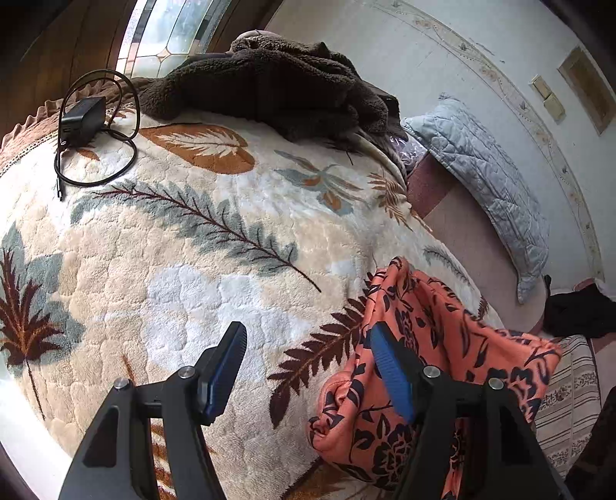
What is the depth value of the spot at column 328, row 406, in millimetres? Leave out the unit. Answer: 150
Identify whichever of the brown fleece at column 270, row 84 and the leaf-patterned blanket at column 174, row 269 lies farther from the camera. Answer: brown fleece
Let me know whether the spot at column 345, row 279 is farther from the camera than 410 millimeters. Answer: Nope
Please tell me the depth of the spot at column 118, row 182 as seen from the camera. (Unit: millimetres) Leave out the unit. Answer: 162
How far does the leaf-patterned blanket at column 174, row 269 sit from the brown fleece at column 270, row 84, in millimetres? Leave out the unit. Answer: 320
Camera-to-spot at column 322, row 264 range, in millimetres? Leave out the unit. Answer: 236
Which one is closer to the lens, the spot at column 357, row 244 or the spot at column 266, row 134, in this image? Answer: spot at column 357, row 244
